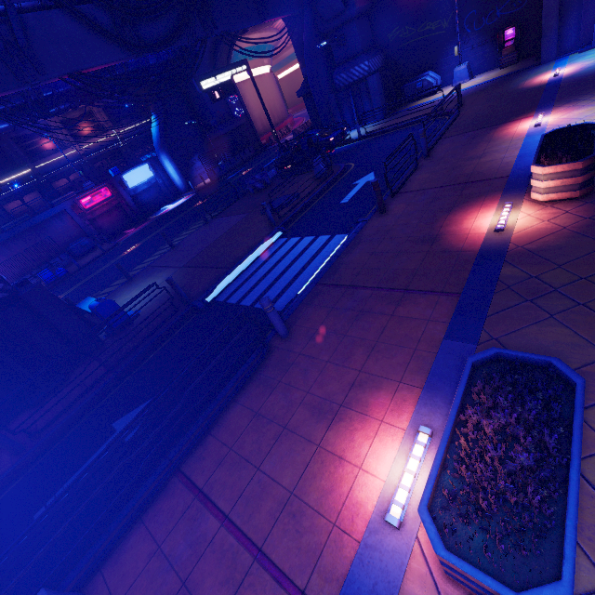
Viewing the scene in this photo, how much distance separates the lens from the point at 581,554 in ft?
8.62

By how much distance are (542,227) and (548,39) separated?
1643 cm

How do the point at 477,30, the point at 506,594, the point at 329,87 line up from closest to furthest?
the point at 506,594
the point at 477,30
the point at 329,87

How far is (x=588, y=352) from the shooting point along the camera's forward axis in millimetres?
3877

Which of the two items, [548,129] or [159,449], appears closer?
[159,449]

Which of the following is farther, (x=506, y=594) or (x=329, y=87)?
(x=329, y=87)

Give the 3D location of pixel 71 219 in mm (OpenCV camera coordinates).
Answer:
(-22150, -7596, 29109)

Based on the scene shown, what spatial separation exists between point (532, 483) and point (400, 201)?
28.7ft

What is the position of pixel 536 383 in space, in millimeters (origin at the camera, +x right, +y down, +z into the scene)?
(2434, 875, 3025)

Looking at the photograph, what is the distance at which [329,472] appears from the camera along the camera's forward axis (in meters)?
4.03

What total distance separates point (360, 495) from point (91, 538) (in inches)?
183

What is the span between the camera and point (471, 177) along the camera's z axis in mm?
9008

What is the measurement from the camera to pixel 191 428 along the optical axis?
18.6 feet

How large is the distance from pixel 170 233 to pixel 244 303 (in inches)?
599

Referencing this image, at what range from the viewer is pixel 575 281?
15.7 ft

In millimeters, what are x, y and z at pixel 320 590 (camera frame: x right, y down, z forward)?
(240, 3096, 3141)

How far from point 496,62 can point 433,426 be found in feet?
83.2

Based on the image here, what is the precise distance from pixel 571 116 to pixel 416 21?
16736mm

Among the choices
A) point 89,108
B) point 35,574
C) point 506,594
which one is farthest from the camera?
point 89,108

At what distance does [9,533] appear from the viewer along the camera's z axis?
5734 mm

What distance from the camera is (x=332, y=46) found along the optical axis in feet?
69.4

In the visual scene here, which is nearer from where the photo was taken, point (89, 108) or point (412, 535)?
point (412, 535)

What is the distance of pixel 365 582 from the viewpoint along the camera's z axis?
3031 mm
